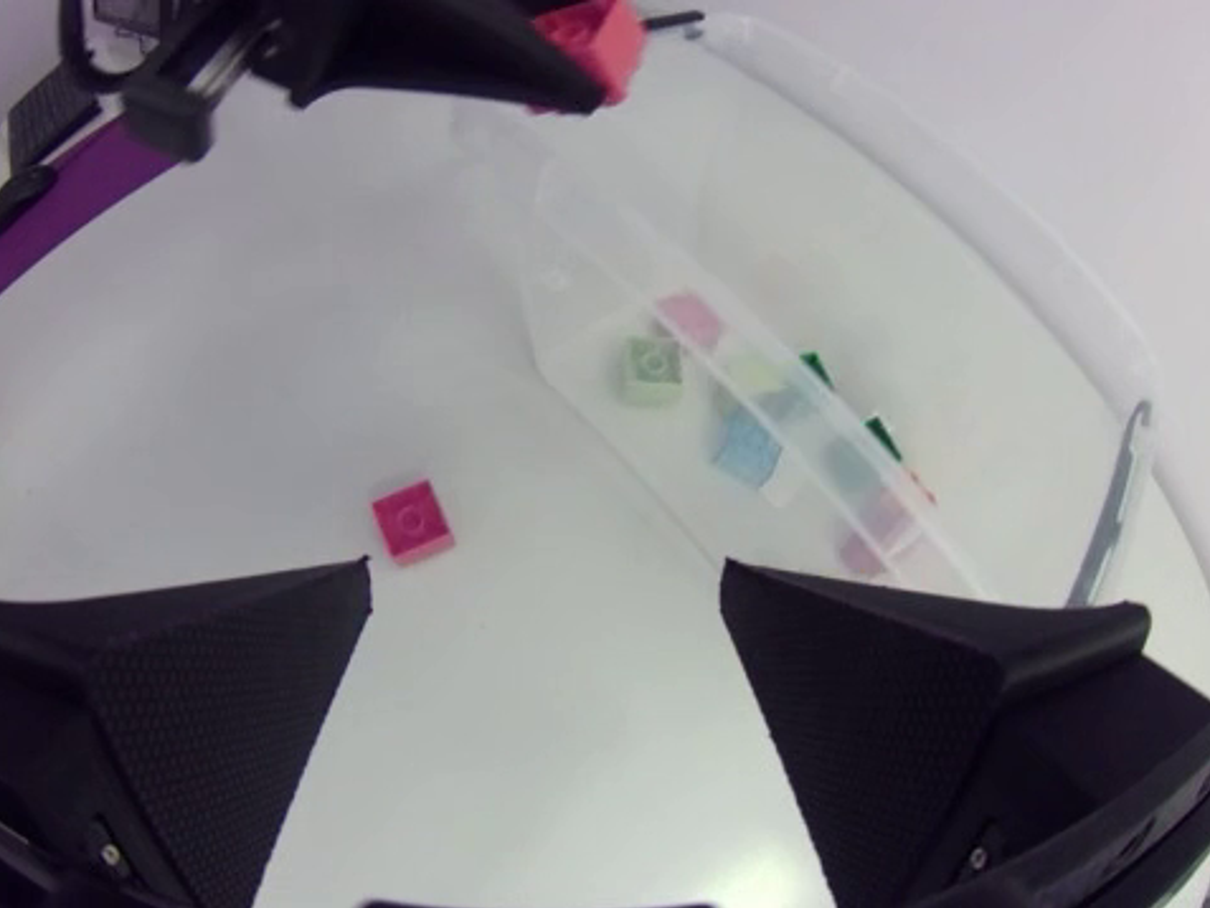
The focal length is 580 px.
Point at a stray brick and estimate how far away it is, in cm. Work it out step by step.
Position in the image: (409, 518)
Edge pixels: (398, 491), (426, 559)
Span in the image = sqrt((426 - 398)^2 + (559 - 491)^2) = 74 px
Actual span ≈ 3.7 cm
Distance = focal length * actual span / span in the image = 580 * 3.7 / 74 = 29.0 cm
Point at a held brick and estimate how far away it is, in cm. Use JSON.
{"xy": [589, 46], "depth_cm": 12.6}
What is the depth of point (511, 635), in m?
0.268
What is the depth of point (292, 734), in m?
0.071
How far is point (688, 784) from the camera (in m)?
0.234
